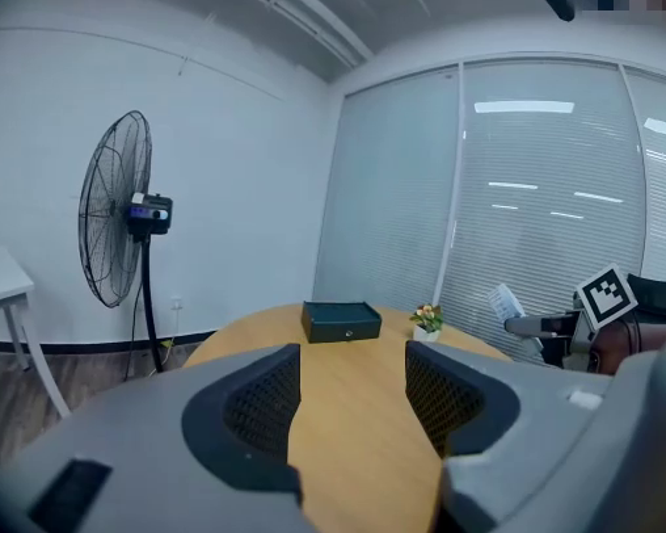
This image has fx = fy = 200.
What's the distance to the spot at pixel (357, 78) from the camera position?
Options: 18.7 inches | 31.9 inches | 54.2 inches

54.2 inches

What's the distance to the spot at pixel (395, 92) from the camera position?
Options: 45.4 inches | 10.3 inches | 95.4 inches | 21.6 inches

45.4 inches

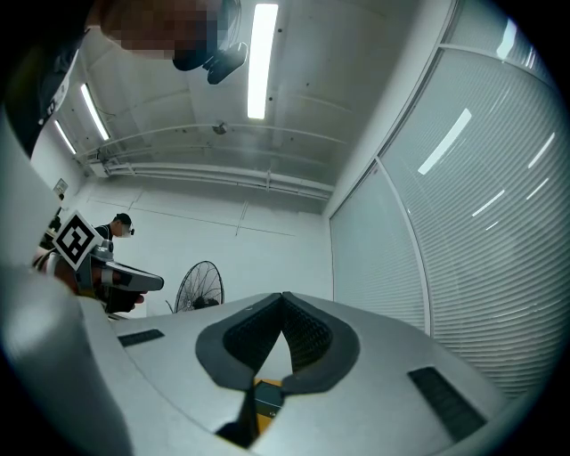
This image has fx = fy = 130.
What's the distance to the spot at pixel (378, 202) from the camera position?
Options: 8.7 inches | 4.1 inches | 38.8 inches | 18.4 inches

38.8 inches

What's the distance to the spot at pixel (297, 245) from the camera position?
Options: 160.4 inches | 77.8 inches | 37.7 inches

77.8 inches

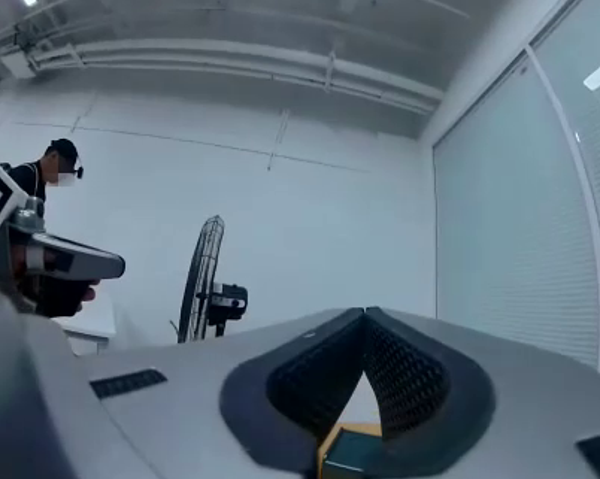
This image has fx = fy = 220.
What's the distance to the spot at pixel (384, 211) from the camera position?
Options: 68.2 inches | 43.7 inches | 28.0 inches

68.2 inches

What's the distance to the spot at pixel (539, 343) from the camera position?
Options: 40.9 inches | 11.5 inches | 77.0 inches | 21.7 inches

21.7 inches

